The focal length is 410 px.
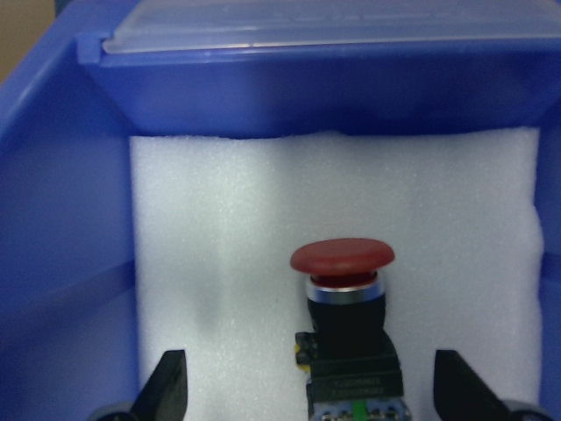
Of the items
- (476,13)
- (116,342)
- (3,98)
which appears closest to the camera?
(3,98)

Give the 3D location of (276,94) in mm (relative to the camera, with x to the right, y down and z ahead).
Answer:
(-2, -44, 151)

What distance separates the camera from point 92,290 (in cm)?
14.2

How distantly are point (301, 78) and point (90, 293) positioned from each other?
105 mm

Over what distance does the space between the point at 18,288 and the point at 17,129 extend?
42 mm

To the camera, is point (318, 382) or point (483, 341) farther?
point (483, 341)

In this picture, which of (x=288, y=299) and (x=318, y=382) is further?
(x=288, y=299)

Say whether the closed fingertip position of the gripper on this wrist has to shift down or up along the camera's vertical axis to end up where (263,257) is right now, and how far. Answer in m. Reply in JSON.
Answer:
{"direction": "up", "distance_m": 0.038}

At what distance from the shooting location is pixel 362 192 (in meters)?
0.171

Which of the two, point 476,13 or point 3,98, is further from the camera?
point 476,13

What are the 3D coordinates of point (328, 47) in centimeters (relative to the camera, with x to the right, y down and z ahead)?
(1.5, -5.4, 13.3)

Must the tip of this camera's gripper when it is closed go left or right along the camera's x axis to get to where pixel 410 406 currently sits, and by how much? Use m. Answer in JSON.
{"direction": "right", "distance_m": 0.043}

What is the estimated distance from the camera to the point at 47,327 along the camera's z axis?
0.119 meters

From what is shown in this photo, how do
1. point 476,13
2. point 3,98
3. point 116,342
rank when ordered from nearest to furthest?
point 3,98, point 476,13, point 116,342

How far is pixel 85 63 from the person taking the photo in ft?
0.441

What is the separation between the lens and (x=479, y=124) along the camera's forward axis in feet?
0.548

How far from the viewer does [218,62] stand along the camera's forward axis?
0.136 m

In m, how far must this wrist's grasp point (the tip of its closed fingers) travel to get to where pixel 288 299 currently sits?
0.026

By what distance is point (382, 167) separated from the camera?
0.559ft

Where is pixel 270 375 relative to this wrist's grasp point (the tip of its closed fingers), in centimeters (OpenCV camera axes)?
(-1.8, 1.4, 1.6)

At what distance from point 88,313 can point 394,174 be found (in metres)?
0.128

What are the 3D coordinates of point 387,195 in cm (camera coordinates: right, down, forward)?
(4.4, -0.7, 17.1)

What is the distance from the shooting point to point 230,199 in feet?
0.565

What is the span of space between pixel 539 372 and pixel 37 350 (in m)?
0.190

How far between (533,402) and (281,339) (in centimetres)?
11.1

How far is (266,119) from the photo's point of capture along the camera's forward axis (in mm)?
165
